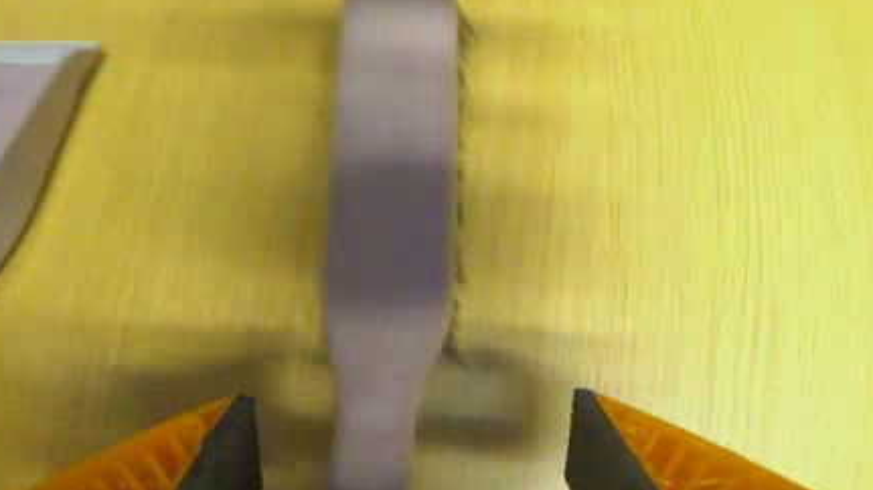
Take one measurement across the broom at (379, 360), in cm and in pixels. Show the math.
Real size ≈ 3.0 cm
Endpoints: (326, 357), (442, 364)
Size in the image = √((442 − 326)² + (364 − 357)²) = 116 px
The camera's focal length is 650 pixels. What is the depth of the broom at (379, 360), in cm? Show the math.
Distance = focal length × real size ÷ size in the image = 650 × 3.0 ÷ 116 = 16.8 cm
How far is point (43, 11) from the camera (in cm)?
24.2
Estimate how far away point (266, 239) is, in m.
0.205
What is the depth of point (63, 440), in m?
0.179
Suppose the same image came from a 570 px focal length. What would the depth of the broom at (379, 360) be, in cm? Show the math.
Distance = focal length × real size ÷ size in the image = 570 × 3.0 ÷ 116 = 14.7 cm
